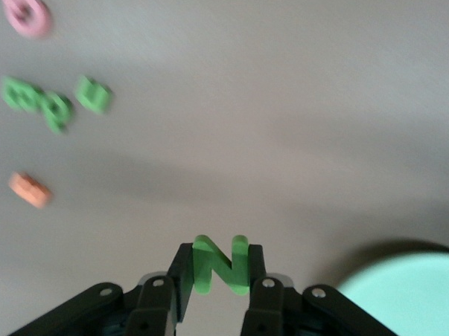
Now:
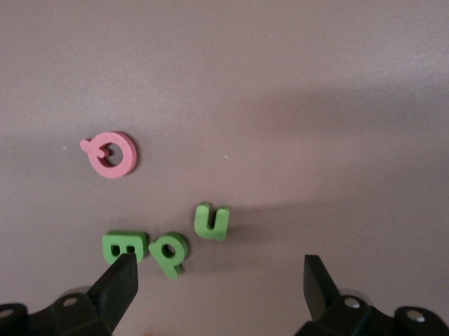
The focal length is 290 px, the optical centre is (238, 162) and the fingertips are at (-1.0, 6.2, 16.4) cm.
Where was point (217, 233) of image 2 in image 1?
[96, 107]
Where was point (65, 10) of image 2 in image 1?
out of view
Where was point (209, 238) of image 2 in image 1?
[89, 108]
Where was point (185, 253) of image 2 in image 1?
[65, 112]
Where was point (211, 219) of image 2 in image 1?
[92, 93]
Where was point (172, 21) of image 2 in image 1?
out of view
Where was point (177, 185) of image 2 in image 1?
[72, 57]
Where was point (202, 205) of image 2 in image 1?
[85, 77]
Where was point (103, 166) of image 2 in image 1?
[17, 22]
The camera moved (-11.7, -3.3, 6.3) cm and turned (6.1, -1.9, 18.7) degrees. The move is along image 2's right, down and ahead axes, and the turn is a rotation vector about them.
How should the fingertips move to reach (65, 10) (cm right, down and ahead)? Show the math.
Match in image 1: out of view, so can't triangulate
Depth ≈ 19.2 cm
Right of the camera ≈ -11.6 cm
Down from the camera ≈ -10.2 cm
From the fingertips = (right, down, depth) - fingertips = (-11.6, -10.2, 19.2) - (-1.0, 6.2, 16.4) = (-10.6, -16.4, 2.8) cm
Between the fingers? no
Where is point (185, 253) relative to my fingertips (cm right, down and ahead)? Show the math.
Match in image 1: (65, 112)
Lens distortion: small
With the camera's turn undone = (65, 112) rotated by (-6.1, 1.9, -18.7) degrees = (76, 198)
Parallax in x = 76 - 185 = -109 px
Pixels from centre = 76 - 238 = -162 px
Depth = (focal length × move right - pixels from centre × move ahead) / parallax = (290 × (-11.7) - (-162) × 6.3) / (-109) = (-3393 - (-1020.6)) / (-109) = -2372.4 / (-109) = 21.8 cm
Right of the camera = (x - centre x) × depth / focal length = (185 - 238) × 21.8 / 290 = -4.0 cm
Down from the camera = (y - centre y) × depth / focal length = (253 - 162) × 21.8 / 290 = 6.8 cm
From the fingertips = (right, down, depth) - fingertips = (-4.0, 6.8, 21.8) - (-1.0, 6.2, 16.4) = (-3.0, 0.6, 5.4) cm
Between the fingers? no
